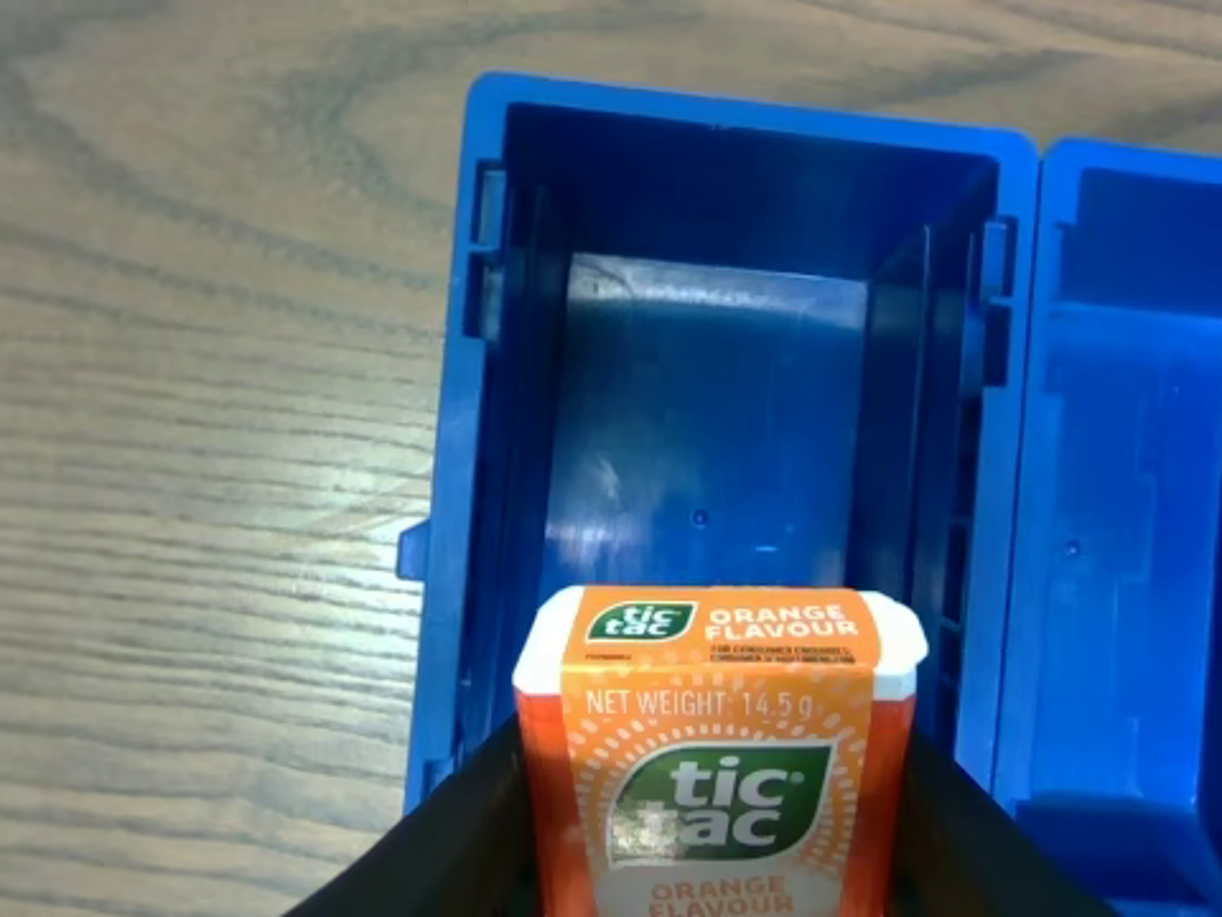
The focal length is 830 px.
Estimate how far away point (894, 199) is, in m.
0.17
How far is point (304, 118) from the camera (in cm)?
22.1
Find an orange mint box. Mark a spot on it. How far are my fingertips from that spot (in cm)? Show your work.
Where the fingertips would meet: at (699, 766), depth ≈ 9.6 cm
Orange mint box: at (721, 739), depth ≈ 7.4 cm
Forward = object depth − fingertip depth = 7.4 − 9.6 = -2.2 cm
Right of the fingertips ≈ 0.2 cm
Down from the fingertips ≈ -1.1 cm
Distance = √(forward² + right² + down²) = √((-2.2)² + 0.2² + (-1.1)²) = 2.5 cm
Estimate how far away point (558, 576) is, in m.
0.22
